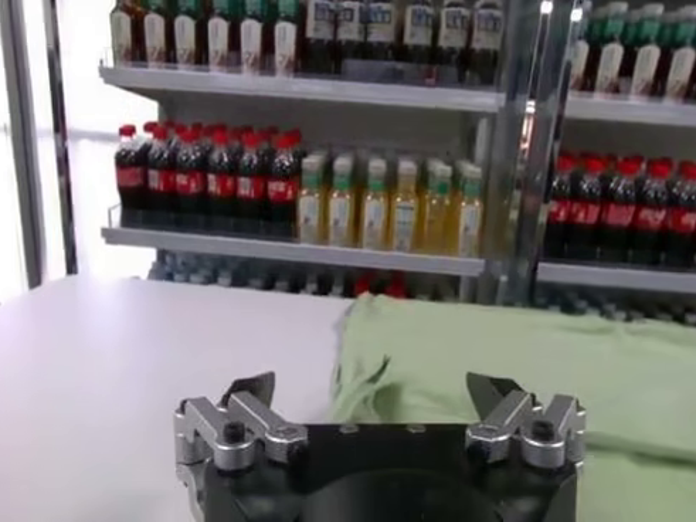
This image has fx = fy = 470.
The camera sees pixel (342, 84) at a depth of 99.2 cm.
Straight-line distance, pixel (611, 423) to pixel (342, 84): 84.3 cm.
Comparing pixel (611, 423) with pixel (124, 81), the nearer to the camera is pixel (611, 423).
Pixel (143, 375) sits 35.5 cm from the camera.
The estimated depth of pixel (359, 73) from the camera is 103.4 cm.
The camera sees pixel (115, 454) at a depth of 27.1 cm.
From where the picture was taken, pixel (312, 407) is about 33.1 cm away.
